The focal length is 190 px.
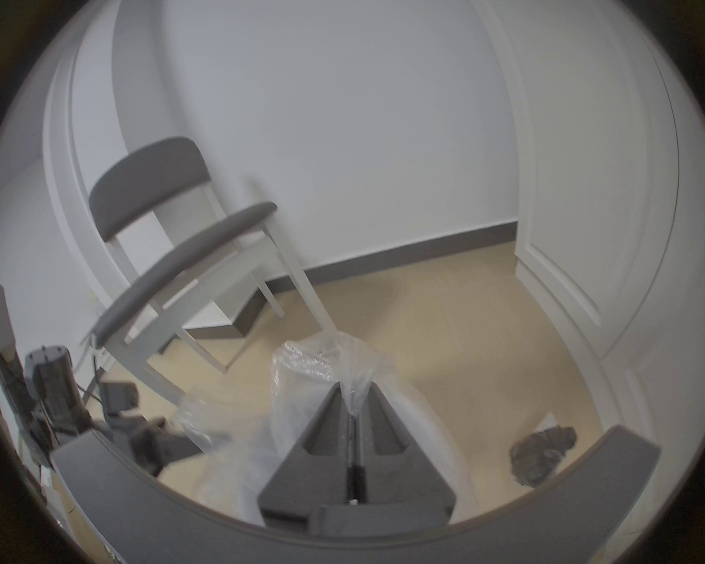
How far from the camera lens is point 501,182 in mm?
531

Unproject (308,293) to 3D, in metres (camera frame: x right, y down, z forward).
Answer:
(-0.096, 0.023, 0.412)

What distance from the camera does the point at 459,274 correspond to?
2.048 ft

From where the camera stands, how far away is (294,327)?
0.70 meters

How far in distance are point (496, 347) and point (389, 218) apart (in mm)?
538

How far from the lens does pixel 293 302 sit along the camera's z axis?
83.6 centimetres

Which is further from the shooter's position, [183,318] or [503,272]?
[503,272]

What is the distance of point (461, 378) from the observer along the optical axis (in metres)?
0.36

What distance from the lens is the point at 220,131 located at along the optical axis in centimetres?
50.3

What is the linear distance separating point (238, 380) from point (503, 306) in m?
0.88

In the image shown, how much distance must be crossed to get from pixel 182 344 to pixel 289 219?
3.223 feet

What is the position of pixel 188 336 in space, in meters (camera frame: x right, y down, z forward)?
(-0.545, 0.179, 0.495)

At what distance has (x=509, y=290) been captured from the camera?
486 millimetres

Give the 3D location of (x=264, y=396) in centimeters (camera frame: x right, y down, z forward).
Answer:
(-26.3, 33.7, 48.5)

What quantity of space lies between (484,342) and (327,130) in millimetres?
769

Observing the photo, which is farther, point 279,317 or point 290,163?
point 279,317

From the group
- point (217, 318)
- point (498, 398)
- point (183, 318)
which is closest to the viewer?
point (183, 318)

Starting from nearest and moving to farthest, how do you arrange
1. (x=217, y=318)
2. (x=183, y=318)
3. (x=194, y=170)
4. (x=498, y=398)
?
(x=183, y=318) < (x=498, y=398) < (x=194, y=170) < (x=217, y=318)

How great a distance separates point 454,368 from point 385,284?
16.01 inches

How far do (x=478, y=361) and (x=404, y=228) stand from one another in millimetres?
514

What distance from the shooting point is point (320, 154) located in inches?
22.12

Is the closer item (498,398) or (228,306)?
(498,398)

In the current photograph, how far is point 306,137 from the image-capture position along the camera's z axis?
529mm
